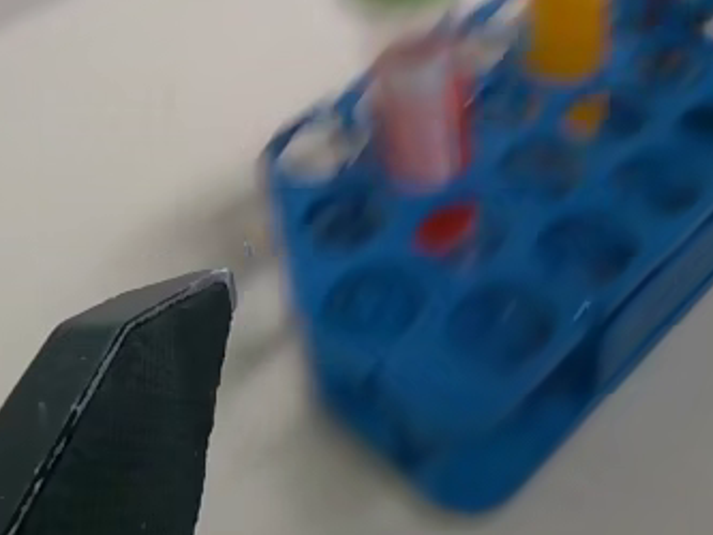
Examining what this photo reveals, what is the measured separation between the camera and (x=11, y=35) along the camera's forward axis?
451 millimetres

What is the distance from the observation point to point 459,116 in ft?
0.805

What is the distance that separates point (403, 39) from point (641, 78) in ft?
0.339

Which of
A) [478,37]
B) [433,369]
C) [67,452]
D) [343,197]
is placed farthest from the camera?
[478,37]

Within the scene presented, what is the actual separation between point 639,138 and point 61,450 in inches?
8.83

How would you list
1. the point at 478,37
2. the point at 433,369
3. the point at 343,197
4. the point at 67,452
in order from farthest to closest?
the point at 478,37 > the point at 343,197 > the point at 433,369 > the point at 67,452

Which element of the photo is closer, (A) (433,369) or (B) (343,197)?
(A) (433,369)

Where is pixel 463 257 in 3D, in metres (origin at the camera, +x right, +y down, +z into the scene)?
(0.030, -0.003, 0.234)

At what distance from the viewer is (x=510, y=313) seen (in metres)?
0.221

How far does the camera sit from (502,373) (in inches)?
8.06

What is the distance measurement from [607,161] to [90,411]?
0.680 ft

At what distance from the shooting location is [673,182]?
0.792 ft

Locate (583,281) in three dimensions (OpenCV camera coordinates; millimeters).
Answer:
(61, 4, 222)

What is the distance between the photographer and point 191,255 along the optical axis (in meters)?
0.309

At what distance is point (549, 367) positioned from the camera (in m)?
0.203

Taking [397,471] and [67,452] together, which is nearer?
[67,452]

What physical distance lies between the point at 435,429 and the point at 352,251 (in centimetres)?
6.3

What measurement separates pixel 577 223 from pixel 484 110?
2.40 inches

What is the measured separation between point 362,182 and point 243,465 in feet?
0.297

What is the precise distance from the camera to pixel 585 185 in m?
0.243

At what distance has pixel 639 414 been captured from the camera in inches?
9.37

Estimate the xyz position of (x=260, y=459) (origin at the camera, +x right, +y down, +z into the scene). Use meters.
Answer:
(-0.027, 0.055, 0.249)

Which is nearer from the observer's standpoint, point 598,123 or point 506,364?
point 506,364
